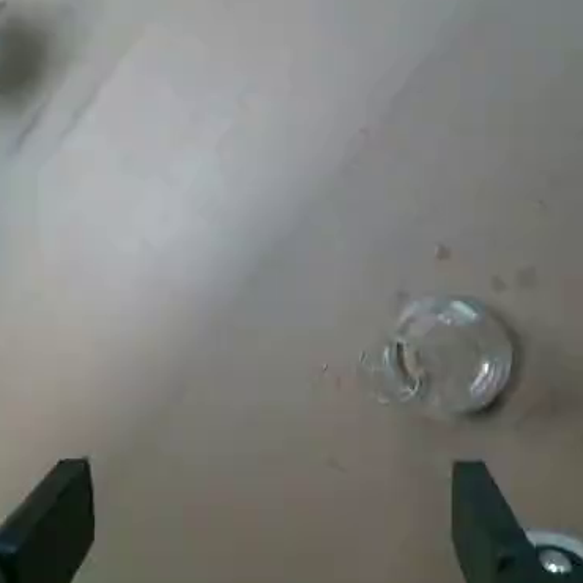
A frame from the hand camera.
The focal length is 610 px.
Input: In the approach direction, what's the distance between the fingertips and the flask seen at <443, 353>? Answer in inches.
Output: About 11.3 inches
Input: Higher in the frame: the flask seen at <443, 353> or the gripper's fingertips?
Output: The flask seen at <443, 353>
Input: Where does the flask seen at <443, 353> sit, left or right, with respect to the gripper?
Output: Right
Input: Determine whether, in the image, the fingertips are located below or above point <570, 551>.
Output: Above
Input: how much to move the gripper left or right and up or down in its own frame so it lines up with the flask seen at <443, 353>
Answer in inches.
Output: Right by 4.1 inches and down by 2.1 inches
